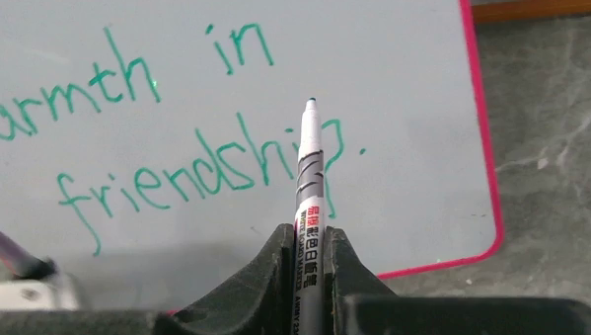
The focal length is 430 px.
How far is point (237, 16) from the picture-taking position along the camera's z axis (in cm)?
26.6

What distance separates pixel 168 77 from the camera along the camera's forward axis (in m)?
0.291

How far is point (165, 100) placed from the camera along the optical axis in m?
0.299

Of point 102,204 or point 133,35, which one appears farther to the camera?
point 102,204

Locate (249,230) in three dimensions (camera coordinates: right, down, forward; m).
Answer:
(-0.035, 0.049, 0.337)

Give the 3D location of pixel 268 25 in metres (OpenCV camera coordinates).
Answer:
(-0.016, -0.086, 0.265)

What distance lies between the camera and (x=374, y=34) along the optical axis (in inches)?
10.12

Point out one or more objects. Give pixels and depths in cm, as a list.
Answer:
- marker (308, 194): 14.6 cm

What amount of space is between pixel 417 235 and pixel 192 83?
7.67 inches

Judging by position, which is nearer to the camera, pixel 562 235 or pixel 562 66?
pixel 562 235

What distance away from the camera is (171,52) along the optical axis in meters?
0.283

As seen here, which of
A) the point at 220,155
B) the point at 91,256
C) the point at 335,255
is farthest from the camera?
the point at 91,256

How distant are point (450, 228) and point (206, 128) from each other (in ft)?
0.628

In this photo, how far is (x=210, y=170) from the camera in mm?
318

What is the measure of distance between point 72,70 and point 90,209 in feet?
0.368

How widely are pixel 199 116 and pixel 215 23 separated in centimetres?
6.3

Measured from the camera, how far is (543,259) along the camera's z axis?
32.5 centimetres

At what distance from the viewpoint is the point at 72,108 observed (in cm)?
31.3
